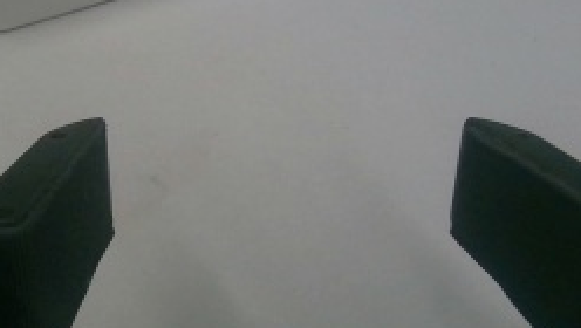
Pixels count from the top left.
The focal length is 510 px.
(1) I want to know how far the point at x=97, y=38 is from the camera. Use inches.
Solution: 8.7 inches
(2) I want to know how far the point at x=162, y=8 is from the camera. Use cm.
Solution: 23.8 centimeters
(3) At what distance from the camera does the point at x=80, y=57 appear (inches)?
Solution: 8.3 inches
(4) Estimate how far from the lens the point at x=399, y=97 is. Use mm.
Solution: 217 millimeters
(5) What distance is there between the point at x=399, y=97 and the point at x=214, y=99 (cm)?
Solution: 7.7 centimeters
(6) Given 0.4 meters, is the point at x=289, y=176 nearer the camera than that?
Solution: Yes
